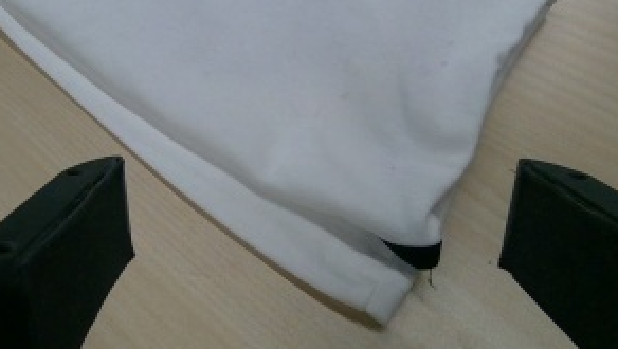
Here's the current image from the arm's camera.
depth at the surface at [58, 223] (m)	0.07
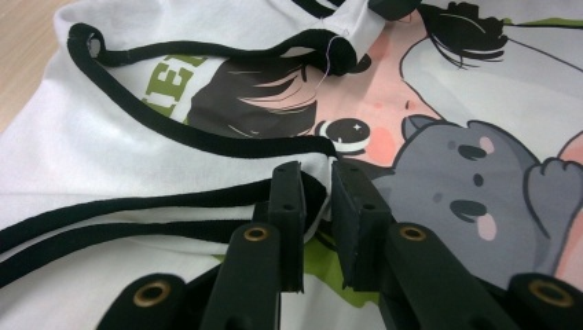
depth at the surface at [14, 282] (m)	0.12
